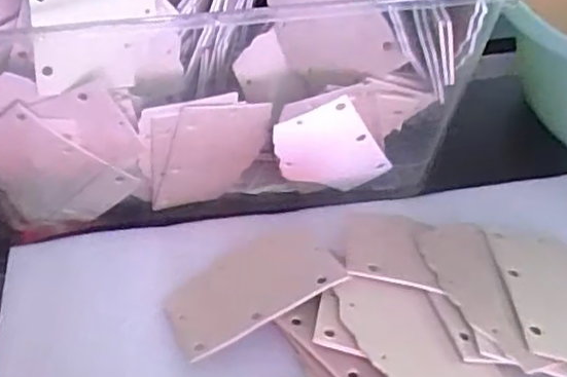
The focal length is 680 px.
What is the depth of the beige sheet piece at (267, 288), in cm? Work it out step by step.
Edges: (174, 337), (328, 250)
Physical size ≈ 8.9 cm
Size in pixels = √((328 − 174)² + (337 − 250)²) = 177 px
Distance from the camera = focal length × physical size ÷ size in pixels = 680 × 8.9 ÷ 177 = 34.2 cm
